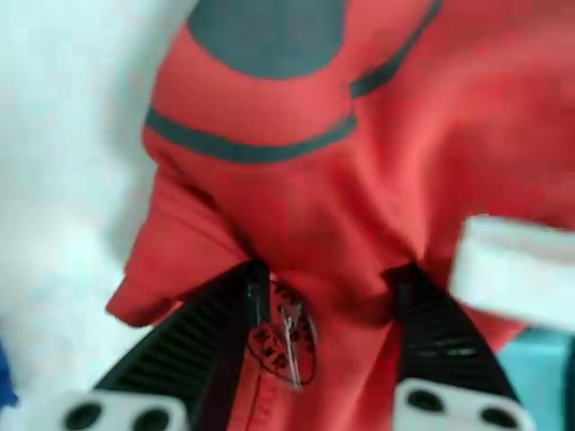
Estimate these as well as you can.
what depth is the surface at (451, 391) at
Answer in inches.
3.0 in

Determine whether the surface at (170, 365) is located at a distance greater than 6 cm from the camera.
yep

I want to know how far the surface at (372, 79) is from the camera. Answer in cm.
11.2 cm

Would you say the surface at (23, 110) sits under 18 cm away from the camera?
yep

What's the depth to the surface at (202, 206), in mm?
120 mm

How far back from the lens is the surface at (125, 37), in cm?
10.0 cm

